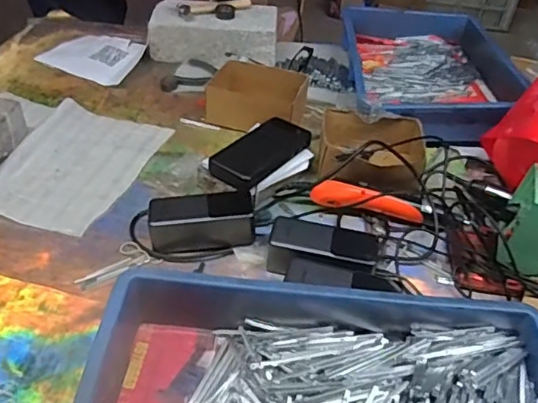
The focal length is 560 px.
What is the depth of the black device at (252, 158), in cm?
80.4
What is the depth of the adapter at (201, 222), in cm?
71.4
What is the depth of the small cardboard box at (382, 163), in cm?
82.6
